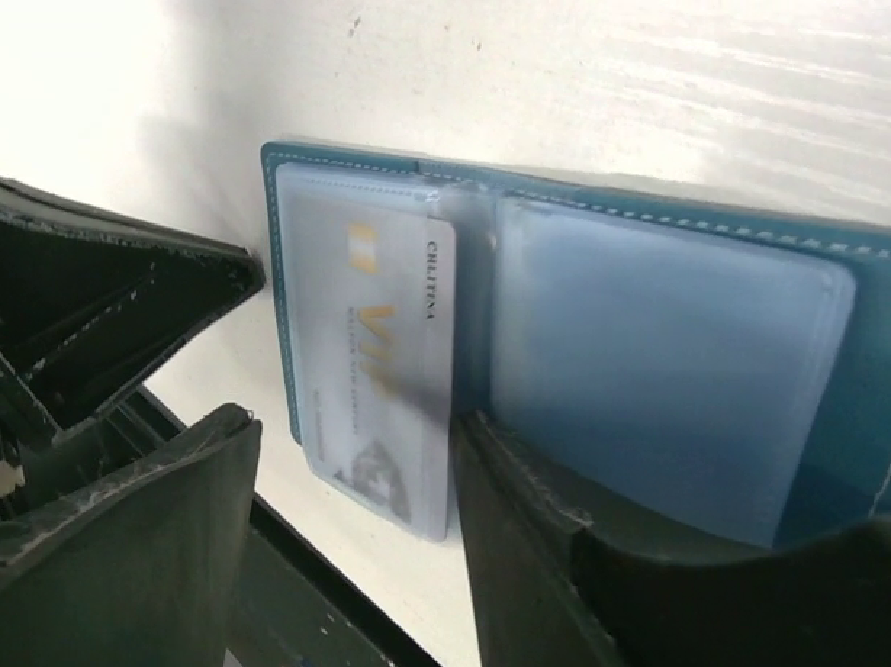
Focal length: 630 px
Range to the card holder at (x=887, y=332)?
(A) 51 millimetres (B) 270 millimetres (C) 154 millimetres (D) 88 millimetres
(D)
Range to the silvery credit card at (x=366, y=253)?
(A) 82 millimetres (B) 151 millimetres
(B)
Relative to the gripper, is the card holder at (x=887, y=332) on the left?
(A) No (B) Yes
(A)
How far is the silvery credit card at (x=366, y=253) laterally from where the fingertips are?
3 millimetres right
